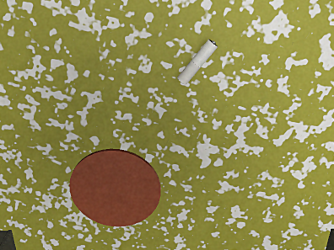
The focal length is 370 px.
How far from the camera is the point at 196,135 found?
1.201 ft

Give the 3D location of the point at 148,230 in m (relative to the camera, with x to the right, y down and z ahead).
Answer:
(-0.020, 0.118, 0.418)

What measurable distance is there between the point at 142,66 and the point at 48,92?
0.092m

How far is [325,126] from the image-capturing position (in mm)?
360

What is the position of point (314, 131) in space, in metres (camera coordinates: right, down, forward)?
(0.142, 0.006, 0.362)

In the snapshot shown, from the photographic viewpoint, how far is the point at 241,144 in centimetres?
37.0

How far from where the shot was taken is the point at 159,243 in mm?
426

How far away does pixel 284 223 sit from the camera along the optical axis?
0.411 metres

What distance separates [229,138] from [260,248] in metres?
0.148

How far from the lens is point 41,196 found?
0.401 meters

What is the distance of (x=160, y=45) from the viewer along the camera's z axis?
0.329 m

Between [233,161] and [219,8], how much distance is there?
151 millimetres

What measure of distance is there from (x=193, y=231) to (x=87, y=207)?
0.121 metres

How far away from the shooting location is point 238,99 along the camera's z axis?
0.350 metres
